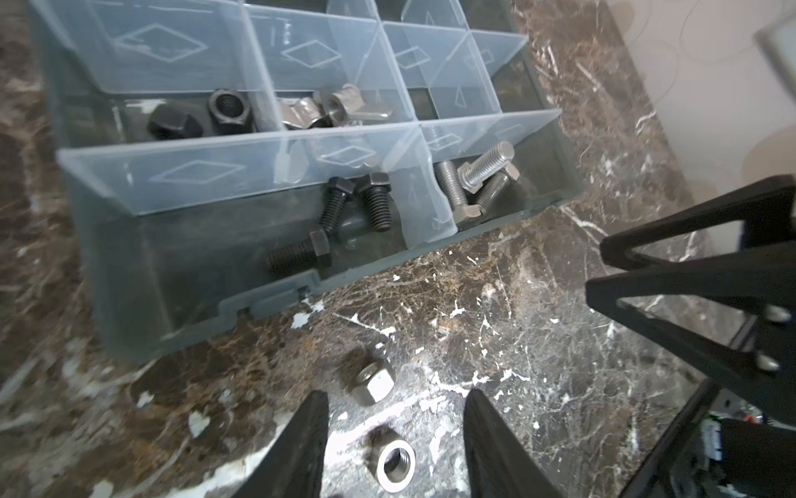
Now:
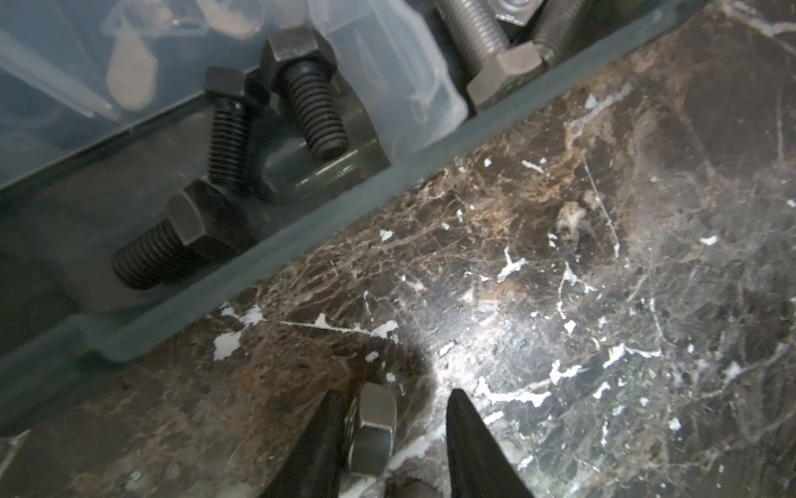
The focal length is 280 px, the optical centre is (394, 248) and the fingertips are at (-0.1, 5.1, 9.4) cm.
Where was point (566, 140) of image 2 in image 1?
[488, 251]
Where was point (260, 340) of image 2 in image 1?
[319, 322]
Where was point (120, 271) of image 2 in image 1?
[272, 260]
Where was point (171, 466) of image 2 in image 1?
[250, 391]
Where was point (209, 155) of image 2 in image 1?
[323, 214]
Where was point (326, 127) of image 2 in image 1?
[385, 217]
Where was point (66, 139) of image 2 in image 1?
[255, 188]
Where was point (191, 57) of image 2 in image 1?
[324, 168]
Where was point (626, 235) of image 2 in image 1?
[514, 308]
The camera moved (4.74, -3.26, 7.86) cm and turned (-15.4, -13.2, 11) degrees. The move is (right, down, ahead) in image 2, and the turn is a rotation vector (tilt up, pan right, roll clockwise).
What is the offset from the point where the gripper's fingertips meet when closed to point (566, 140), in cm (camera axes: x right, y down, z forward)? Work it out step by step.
In image 1: (488, 251)
Lens distortion: small
Without the rotation = (488, 251) rotated by (15.4, 13.2, -11) degrees = (565, 142)
Parallax in y = 142 − 140 = 2 px, too small to triangulate
Depth by eye ≈ 12.4 cm
Right of the camera ≈ 7.6 cm
Down from the camera ≈ -4.5 cm
Offset = (right, down, depth) − fingertips = (7.6, -4.5, 12.4) − (-0.1, 5.1, 9.4) = (7.7, -9.6, 3.0) cm
Would closing now pinch that exact spot? no
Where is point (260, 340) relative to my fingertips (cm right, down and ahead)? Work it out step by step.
In image 1: (319, 322)
Lens distortion: small
Without the rotation = (319, 322) rotated by (15.4, 13.2, -11) degrees = (394, 250)
Parallax in x = 394 − 260 = 134 px
Pixels from centre = 394 − 394 = 0 px
Depth = (focal length × move right − pixels from centre × move ahead) ÷ parallax = (280 × 4.74 − 0 × 7.86) ÷ 134 = (1327.2 − 0) ÷ 134 = 1327.2 ÷ 134 = 9.9 cm
Right of the camera ≈ -4.8 cm
Down from the camera ≈ 3.1 cm
Offset = (right, down, depth) − fingertips = (-4.8, 3.1, 9.9) − (-0.1, 5.1, 9.4) = (-4.7, -2.0, 0.5) cm
Would closing now pinch that exact spot? maybe
